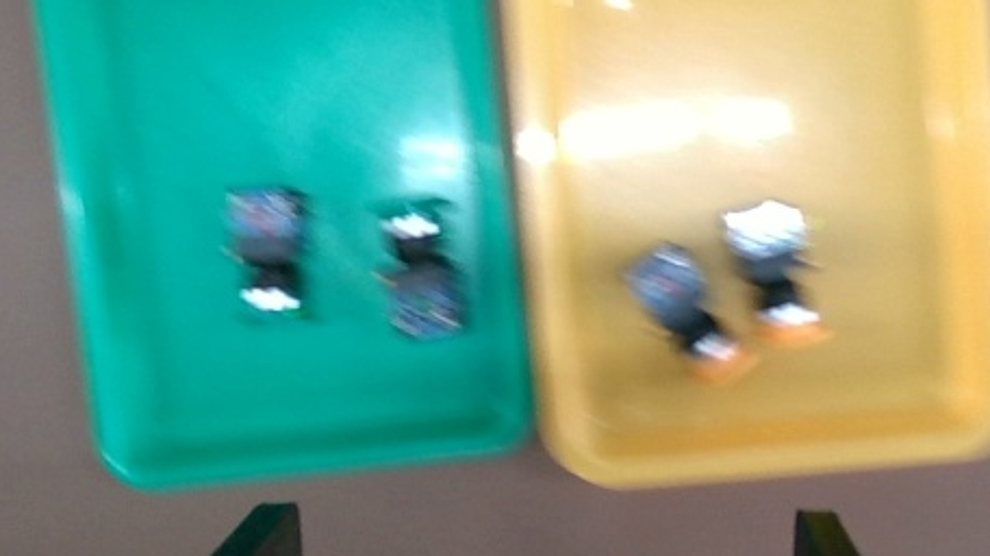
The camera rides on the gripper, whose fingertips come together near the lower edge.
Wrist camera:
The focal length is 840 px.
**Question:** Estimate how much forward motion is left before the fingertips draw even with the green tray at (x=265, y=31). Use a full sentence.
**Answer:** The approach depth from the fingertips to the green tray at (x=265, y=31) is about 0.344 metres.

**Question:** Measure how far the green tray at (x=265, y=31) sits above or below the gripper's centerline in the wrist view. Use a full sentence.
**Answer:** Seen from the wrist camera, the green tray at (x=265, y=31) sits off the gripper axis vertically, at 0.134 metres up.

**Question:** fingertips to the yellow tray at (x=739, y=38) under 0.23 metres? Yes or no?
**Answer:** no

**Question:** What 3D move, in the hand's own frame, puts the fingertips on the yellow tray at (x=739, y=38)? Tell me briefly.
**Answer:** Shift 0.088 metres right, 0.129 metres up and 0.336 metres forward.

